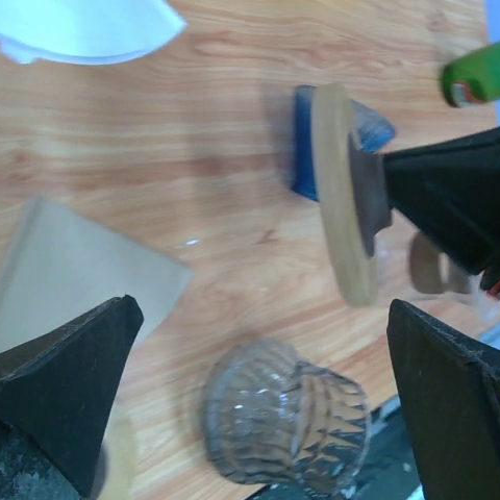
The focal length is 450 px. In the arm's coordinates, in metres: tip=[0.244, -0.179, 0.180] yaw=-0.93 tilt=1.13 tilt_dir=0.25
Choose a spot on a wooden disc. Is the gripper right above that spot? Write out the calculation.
Wooden disc: pixel (334, 127)
Where the gripper would land: (84, 300)
Gap right in the image: about 0.059 m
Gap up in the image: about 0.082 m
Image right, in the arm's axes = (cos(yaw), sin(yaw)) = (cos(-0.93), sin(-0.93)) = (0.598, -0.802)
Image up, in the arm's axes = (-sin(yaw), cos(yaw)) = (0.802, 0.598)
Move = gap right * image right + gap up * image up = 0.059 * (0.598, -0.802) + 0.082 * (0.802, 0.598) = (0.101, 0.002) m
New position = tip + move = (0.244, -0.179) + (0.101, 0.002) = (0.345, -0.177) m
Length of the move = sqrt(0.101^2 + 0.002^2) = 0.101 m
Lined up (within 0.02 m)? 0.101 >= 0.02, so no
